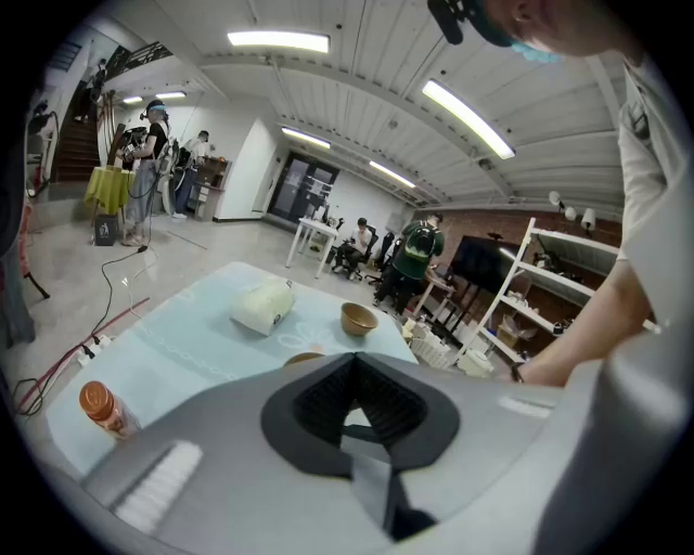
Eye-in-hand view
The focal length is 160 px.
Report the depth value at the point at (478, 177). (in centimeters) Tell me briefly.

Relative to the camera, the point at (478, 177) sits at a depth of 227.0 cm.

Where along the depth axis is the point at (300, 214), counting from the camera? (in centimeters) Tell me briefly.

Along the camera's viewing axis, the point at (300, 214) is 491.6 cm out.

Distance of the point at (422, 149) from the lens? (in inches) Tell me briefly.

The distance from the camera to the point at (422, 149) is 96.0 in.

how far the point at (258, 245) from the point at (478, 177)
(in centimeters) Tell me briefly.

The 3D distance between the point at (258, 245) and the point at (478, 177) comes to 424.2 cm.

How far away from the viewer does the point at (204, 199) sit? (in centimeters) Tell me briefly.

In this image, the depth of the point at (204, 199) is roughly 230.8 cm.

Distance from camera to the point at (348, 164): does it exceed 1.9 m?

Yes

